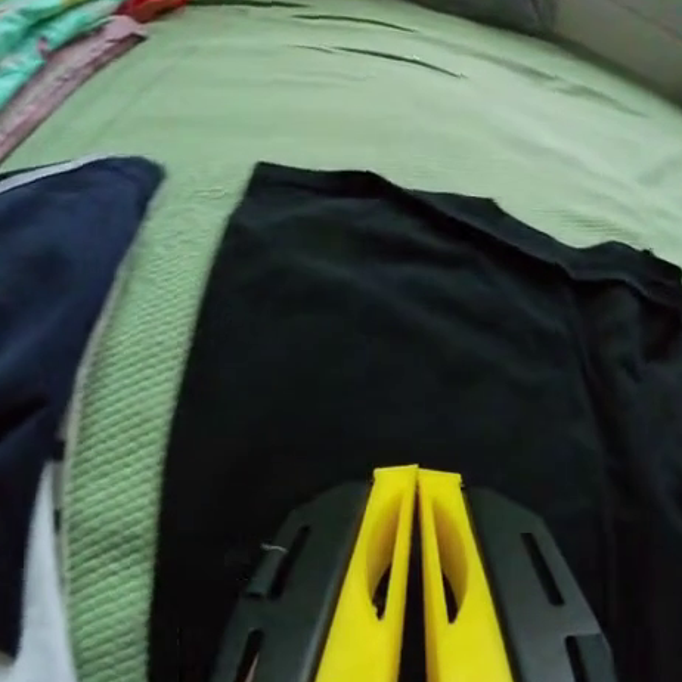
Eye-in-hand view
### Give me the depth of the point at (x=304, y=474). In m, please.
The depth of the point at (x=304, y=474) is 0.195 m.

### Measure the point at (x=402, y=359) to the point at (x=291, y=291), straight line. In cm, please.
The point at (x=291, y=291) lies at a distance from the point at (x=402, y=359) of about 7.6 cm.

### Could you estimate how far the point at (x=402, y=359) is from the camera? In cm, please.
The point at (x=402, y=359) has a depth from the camera of 23.9 cm.

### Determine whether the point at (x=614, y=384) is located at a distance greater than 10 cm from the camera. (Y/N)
Y

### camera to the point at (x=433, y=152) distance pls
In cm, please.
The point at (x=433, y=152) sits 38.0 cm from the camera.

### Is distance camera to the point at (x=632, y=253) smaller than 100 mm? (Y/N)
N

